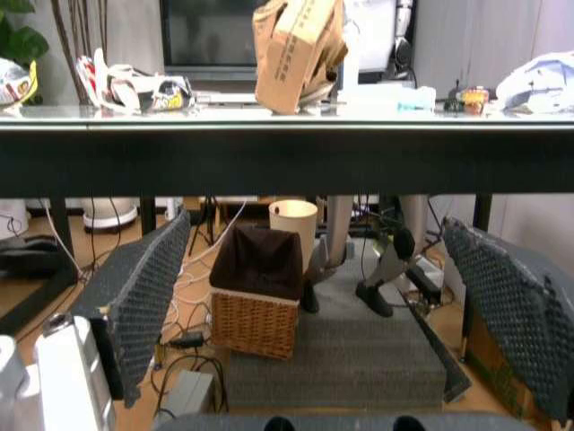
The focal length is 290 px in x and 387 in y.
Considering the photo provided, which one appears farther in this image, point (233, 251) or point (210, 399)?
point (233, 251)

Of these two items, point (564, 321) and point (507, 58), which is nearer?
point (564, 321)

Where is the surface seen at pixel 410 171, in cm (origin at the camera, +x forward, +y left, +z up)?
(23.2, -10.1, 2.8)

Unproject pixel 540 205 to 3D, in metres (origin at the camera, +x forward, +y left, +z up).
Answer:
(1.065, -0.952, 0.033)

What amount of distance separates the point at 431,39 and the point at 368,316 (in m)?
1.595

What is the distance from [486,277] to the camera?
9.4cm

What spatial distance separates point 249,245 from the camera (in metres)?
1.345

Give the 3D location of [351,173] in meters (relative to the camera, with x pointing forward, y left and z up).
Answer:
(0.232, -0.053, 0.026)

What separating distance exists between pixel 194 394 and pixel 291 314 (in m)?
0.398

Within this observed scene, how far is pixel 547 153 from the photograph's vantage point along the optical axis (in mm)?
229

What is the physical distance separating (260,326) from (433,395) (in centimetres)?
63.2

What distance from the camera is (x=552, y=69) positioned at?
349 millimetres

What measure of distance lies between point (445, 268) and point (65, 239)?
2178mm

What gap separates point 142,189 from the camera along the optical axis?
0.767 feet

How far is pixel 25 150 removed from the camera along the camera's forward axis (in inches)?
8.50

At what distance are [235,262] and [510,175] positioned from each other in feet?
3.591

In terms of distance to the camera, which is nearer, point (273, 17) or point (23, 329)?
point (273, 17)

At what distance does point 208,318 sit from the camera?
55.63 inches

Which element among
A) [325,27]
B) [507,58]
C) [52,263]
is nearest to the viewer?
[325,27]

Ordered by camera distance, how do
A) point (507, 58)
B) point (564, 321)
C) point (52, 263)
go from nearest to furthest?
point (564, 321), point (507, 58), point (52, 263)

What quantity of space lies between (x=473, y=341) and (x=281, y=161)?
126.6 centimetres

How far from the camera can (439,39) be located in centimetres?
188.2

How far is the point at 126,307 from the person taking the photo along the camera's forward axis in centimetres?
7.2
